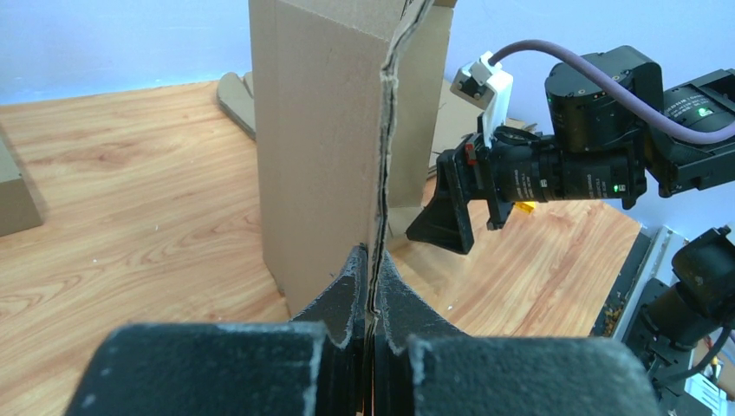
Q1. From this vantage point, how far off is pixel column 707, row 94 in centimetres?
A1. The scene depth at pixel column 707, row 94 is 28.6 cm.

Q2. Which would the camera see as farther away: pixel column 686, row 282 or pixel column 185, row 304?
A2. Of the pair pixel column 686, row 282 and pixel column 185, row 304, the one farther out is pixel column 686, row 282.

Q3. Please tell me the depth of pixel column 224, row 175 as seen from the camera. Report lengths in centimetres.
A3. Judging by eye, pixel column 224, row 175 is 49.2 cm from the camera.

Q4. How far into the scene is pixel column 263, row 261, counting from the camera in centimetres?
A4. From the lens, pixel column 263, row 261 is about 39.9 cm away.

Q5. Camera-wise, pixel column 545, row 174 or pixel column 510, row 68, which is closer?
A5. Looking at pixel column 545, row 174 and pixel column 510, row 68, what sits nearer the lens is pixel column 545, row 174.

